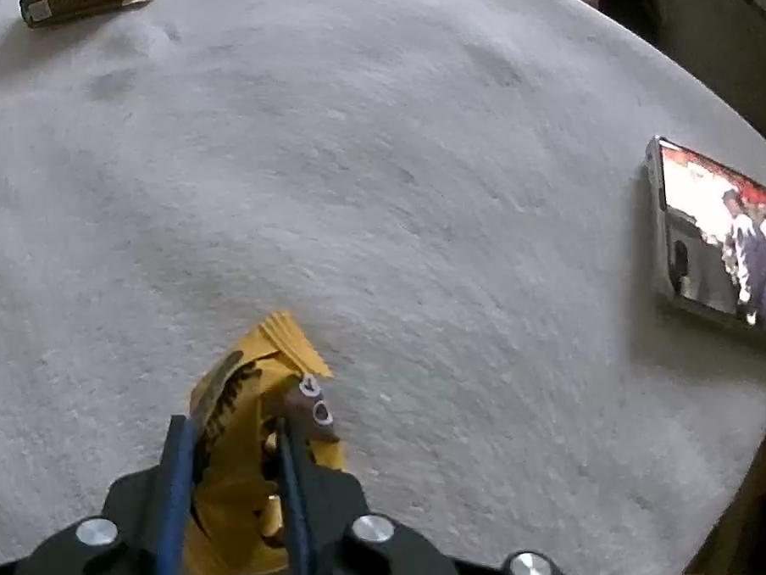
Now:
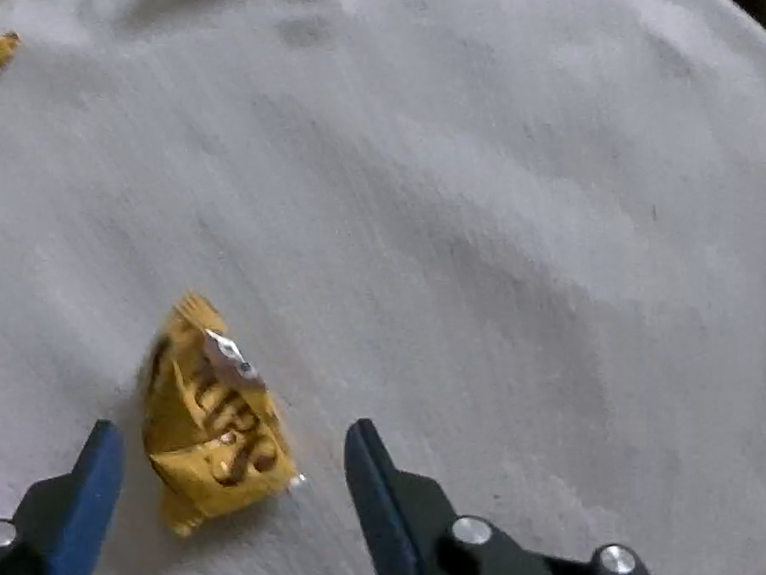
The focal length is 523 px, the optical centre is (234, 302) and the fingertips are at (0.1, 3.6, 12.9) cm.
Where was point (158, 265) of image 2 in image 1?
out of view
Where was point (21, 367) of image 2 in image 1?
out of view
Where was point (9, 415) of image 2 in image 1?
out of view
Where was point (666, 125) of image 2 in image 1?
[478, 134]
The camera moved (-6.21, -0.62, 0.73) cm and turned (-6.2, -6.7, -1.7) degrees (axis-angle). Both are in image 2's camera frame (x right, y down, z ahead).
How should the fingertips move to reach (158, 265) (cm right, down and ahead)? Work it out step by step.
Same point in image 1: out of view, so can't triangulate
Depth by eye ~ 19.8 cm
Right of the camera = (x - centre x) * depth / focal length = (158 - 234) * 19.8 / 523 = -2.9 cm
Down from the camera = (y - centre y) * depth / focal length = (265 - 302) * 19.8 / 523 = -1.4 cm
From the fingertips = (right, down, depth) - fingertips = (-2.9, -1.4, 19.8) - (0.1, 3.6, 12.9) = (-3.0, -5.0, 6.9) cm
Between the fingers? no
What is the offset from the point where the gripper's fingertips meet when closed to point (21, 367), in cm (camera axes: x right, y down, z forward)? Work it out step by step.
Same point in image 1: out of view, so can't triangulate
Depth by eye ~ 20.3 cm
Right of the camera ~ -8.8 cm
Down from the camera ~ 2.7 cm
From the fingertips = (right, down, depth) - fingertips = (-8.8, 2.7, 20.3) - (0.1, 3.6, 12.9) = (-8.9, -0.9, 7.4) cm
Between the fingers? no
